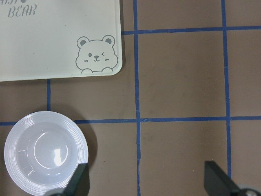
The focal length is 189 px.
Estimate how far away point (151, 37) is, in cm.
51.3
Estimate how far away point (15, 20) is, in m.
0.527
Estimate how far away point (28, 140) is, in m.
0.507
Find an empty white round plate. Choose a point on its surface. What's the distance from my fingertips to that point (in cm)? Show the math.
Where the fingertips would meet: pixel (145, 167), depth ≈ 16.0 cm
Empty white round plate: pixel (45, 153), depth ≈ 51.6 cm
Ahead = object depth - fingertip depth = 51.6 - 16.0 = 35.6 cm
Right of the fingertips ≈ -25.0 cm
Down from the fingertips ≈ 9.6 cm
Straight-line distance = sqrt(ahead^2 + right^2 + down^2) = sqrt(35.6^2 + (-25.0)^2 + 9.6^2) = 44.5 cm
